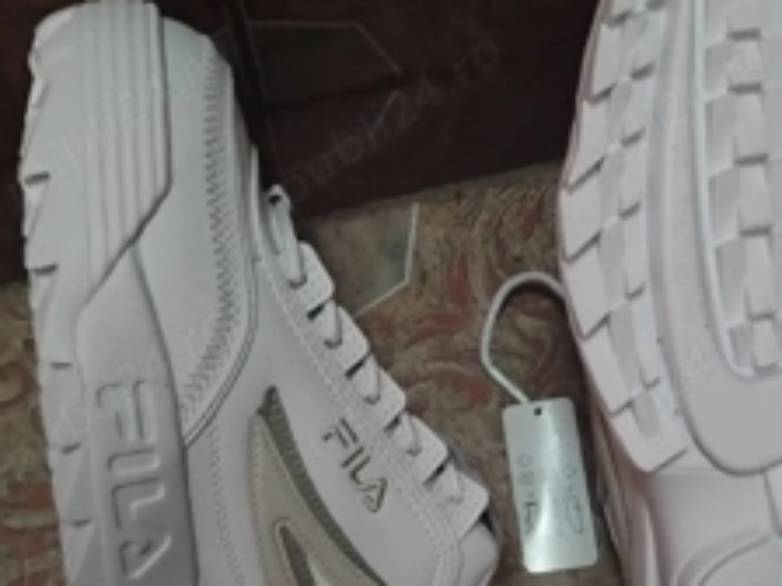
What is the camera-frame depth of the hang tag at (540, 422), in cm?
40.2
